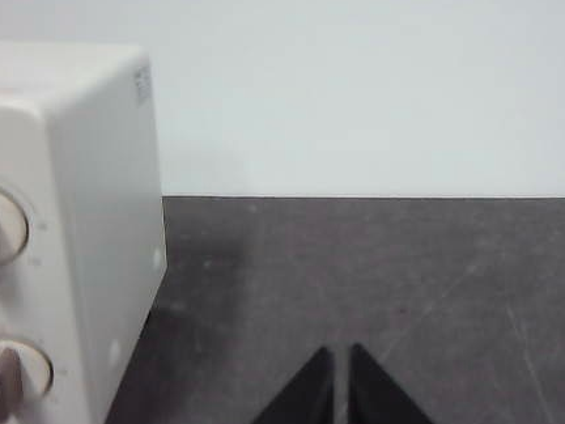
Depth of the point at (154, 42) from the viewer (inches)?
26.8 inches.
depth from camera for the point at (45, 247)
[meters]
0.265 meters.
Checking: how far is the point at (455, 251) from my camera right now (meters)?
0.599 meters.
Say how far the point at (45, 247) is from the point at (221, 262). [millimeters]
312 millimeters.
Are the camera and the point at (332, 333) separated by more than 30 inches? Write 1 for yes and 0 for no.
0
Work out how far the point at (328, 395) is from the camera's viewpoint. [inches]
4.1 inches.
